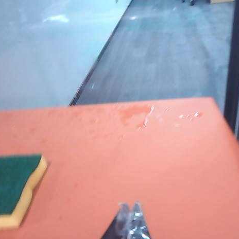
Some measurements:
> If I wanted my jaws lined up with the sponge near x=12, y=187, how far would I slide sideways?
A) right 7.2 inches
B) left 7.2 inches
B
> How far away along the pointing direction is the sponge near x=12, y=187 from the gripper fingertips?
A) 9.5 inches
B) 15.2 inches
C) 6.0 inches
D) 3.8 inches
C
